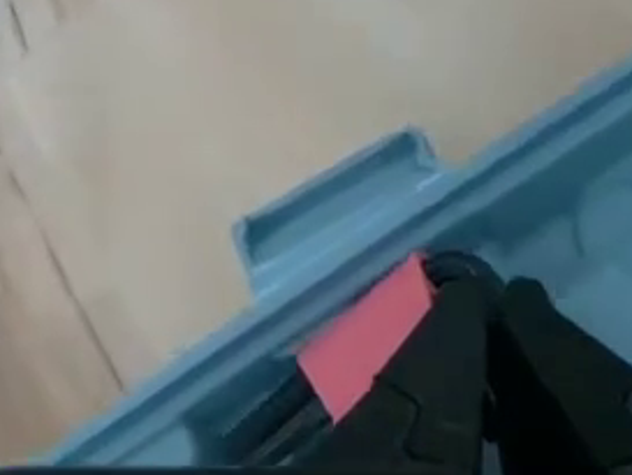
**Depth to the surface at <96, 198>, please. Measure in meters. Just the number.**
0.192

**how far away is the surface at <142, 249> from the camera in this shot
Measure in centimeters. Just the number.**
18.1

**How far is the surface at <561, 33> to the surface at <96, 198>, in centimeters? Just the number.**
11.7

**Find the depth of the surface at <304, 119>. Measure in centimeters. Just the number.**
17.4

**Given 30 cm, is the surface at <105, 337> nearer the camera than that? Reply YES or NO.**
YES

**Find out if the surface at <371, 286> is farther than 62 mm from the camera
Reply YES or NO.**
YES

